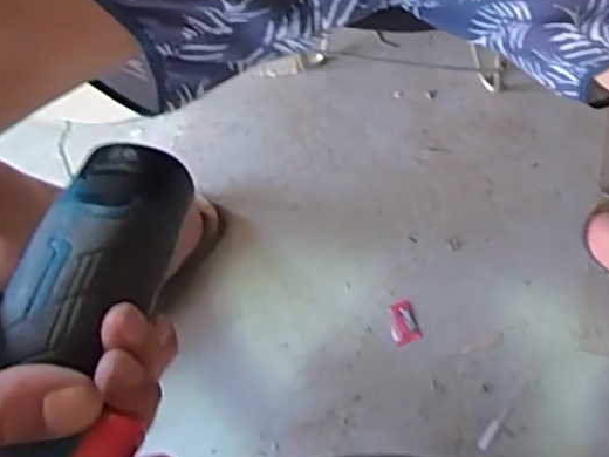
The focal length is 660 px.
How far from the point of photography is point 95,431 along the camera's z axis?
0.248 metres

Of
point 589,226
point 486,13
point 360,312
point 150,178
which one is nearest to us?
point 150,178

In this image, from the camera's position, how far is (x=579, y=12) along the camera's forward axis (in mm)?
376

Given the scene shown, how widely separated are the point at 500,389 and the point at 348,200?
29.1cm

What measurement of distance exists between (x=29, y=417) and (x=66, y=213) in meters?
0.084

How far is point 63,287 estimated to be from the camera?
266 mm

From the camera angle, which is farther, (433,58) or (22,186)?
(433,58)

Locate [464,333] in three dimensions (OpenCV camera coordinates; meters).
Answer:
(0.193, 0.123, 0.788)

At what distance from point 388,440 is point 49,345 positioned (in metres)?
0.616

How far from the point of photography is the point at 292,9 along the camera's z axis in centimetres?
47.9

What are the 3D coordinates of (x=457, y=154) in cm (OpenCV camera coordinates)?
(20.0, -9.7, 83.3)

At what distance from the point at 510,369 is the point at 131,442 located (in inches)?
23.70

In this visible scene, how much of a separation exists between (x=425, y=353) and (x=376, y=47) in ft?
1.328

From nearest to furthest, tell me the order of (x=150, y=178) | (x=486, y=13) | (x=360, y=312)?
1. (x=150, y=178)
2. (x=486, y=13)
3. (x=360, y=312)

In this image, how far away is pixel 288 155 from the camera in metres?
0.885

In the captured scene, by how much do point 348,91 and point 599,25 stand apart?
0.539 meters

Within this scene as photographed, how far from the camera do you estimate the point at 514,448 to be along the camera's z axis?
2.498ft

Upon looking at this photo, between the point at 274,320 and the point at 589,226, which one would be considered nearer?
the point at 589,226

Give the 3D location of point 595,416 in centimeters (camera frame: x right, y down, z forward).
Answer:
(32.7, 21.0, 72.9)

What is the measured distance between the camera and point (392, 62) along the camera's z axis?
0.871 metres

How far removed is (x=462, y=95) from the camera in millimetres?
838

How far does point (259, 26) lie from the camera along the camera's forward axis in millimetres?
486
